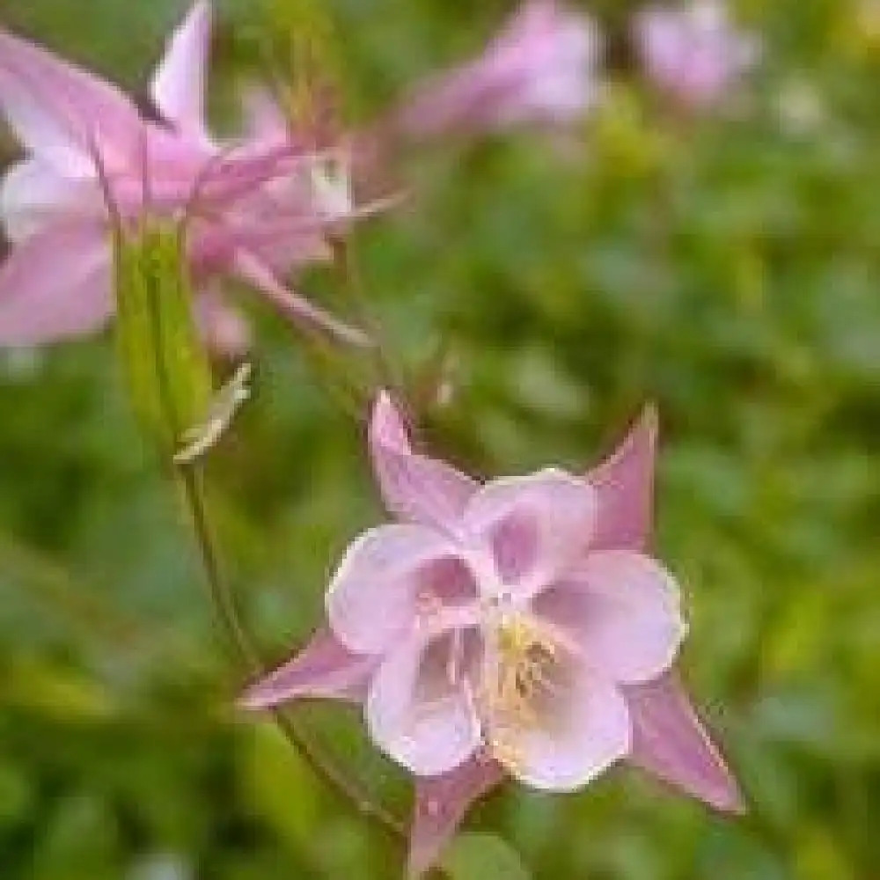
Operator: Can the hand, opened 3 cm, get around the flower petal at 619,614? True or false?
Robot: true
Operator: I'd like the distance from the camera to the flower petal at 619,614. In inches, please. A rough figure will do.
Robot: roughly 17 in
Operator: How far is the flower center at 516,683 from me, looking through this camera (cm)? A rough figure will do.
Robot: roughly 44 cm
